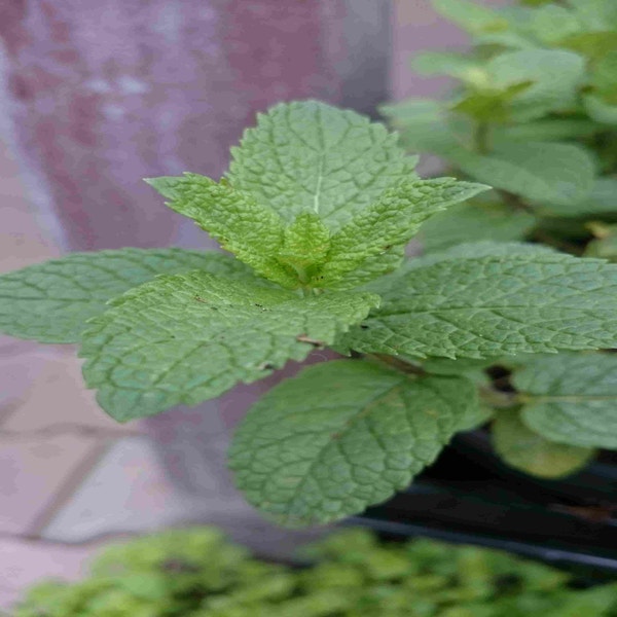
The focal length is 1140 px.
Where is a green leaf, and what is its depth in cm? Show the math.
Pixel: (204, 339)
Edges: (84, 366), (376, 300)
Size in the image = √((376 - 84)² + (366 - 300)²) = 299 px
True size ≈ 3.5 cm
Depth = focal length · true size / size in the image = 1140 · 3.5 / 299 = 13.3 cm
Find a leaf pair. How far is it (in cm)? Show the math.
Pixel: (315, 197)
Edges: (151, 182), (484, 188)
Size in the image = √((484 - 151)² + (188 - 182)²) = 333 px
True size ≈ 4.7 cm
Depth = focal length · true size / size in the image = 1140 · 4.7 / 333 = 16.1 cm
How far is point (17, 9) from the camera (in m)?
0.222
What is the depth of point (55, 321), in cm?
15.5
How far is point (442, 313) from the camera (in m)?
0.156
